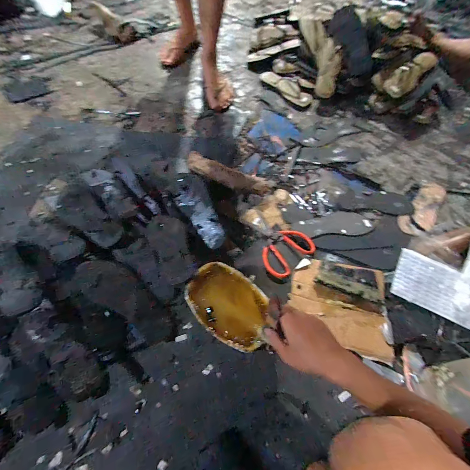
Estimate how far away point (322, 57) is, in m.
0.890
